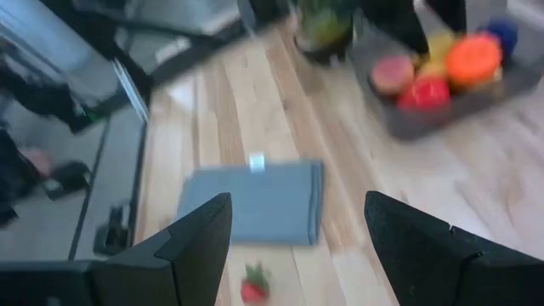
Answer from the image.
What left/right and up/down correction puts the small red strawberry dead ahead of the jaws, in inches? 1.3 inches to the left; 7.7 inches down.
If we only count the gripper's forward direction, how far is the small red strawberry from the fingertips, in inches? 5.5 inches.
